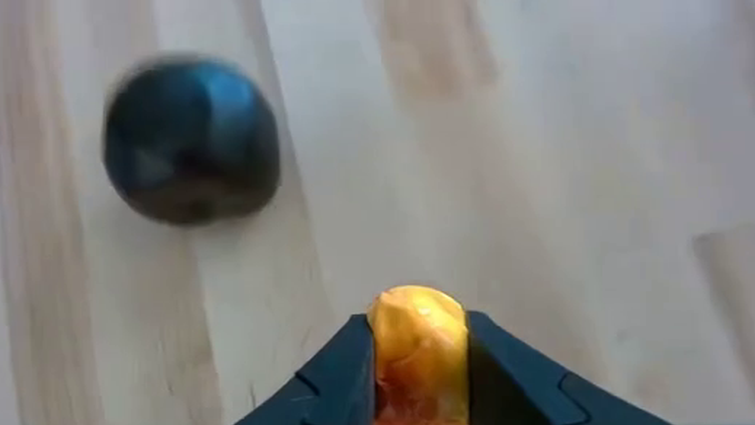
In the horizontal range covered by the black fruit at 191,157 and the orange-yellow fruit at 415,313, is the orange-yellow fruit at 415,313 at the right or left end?
[1] right
[2] left
Answer: 1
If you edit the photo so the black fruit at 191,157 and the orange-yellow fruit at 415,313 trade places, would the orange-yellow fruit at 415,313 then be on the left or right of the black fruit at 191,157?
[1] right
[2] left
Answer: 2
Ranking the objects by how close they appear to the image's bottom edge, closest first, does the black fruit at 191,157 rank above the orange-yellow fruit at 415,313?
[1] yes
[2] no
Answer: 2
